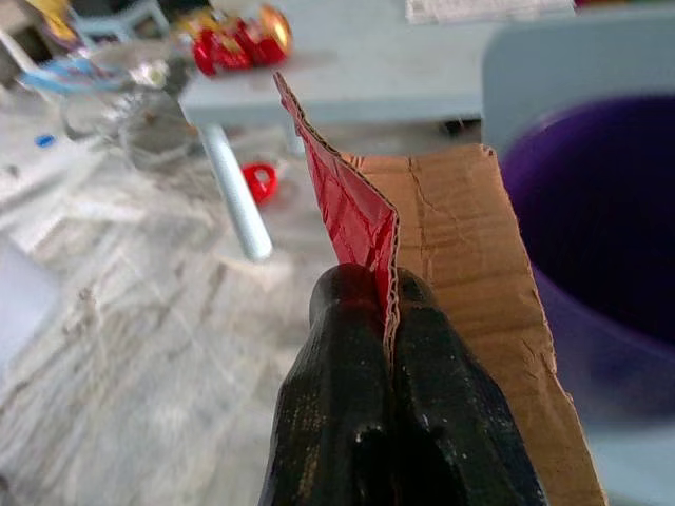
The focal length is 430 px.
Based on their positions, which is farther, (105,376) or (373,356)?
(105,376)

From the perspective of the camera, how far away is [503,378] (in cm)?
10.3

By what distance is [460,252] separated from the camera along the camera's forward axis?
0.13 meters

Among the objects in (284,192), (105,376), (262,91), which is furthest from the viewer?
(284,192)

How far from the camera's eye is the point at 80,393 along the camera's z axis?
3.211ft

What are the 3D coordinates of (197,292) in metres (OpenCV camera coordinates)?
(-0.374, 0.104, 1.116)

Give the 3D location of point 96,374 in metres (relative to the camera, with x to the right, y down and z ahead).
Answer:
(-0.576, 0.287, 1.005)

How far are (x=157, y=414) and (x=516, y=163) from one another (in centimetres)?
87.9

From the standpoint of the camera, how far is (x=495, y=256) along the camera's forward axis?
0.13 m

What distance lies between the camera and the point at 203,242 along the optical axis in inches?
48.34

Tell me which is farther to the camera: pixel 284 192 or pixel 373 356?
pixel 284 192

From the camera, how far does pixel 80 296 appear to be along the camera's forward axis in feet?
3.83

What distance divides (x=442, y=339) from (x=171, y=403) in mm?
1000

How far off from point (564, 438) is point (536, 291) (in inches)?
1.59

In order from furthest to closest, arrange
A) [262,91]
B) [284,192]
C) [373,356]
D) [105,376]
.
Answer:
[284,192], [105,376], [262,91], [373,356]

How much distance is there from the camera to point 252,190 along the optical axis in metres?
1.26

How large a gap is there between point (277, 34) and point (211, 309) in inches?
25.60

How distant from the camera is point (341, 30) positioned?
904 mm

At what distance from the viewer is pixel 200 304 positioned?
1.09 meters

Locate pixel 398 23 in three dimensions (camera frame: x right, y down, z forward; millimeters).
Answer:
(117, -472, 880)

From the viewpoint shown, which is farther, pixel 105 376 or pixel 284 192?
pixel 284 192

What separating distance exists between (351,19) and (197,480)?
100.1 cm

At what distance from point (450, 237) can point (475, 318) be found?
0.102ft
